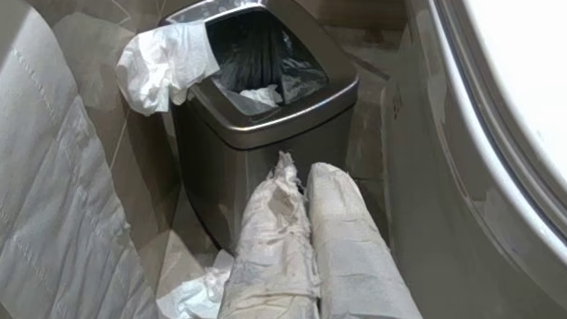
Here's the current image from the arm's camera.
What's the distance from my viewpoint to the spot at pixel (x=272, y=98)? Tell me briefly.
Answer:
857 mm or so.
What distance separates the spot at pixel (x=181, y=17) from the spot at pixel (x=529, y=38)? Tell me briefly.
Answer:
Looks like 418 mm.
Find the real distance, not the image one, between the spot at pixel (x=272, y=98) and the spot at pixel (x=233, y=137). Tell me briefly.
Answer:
Close to 219 mm.
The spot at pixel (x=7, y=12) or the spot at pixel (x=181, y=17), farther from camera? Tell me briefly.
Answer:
The spot at pixel (x=181, y=17) is deeper.
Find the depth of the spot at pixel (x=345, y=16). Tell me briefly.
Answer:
It's roughly 1248 mm from the lens.
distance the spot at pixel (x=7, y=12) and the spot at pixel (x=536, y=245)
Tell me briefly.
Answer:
Somewhere around 358 mm.
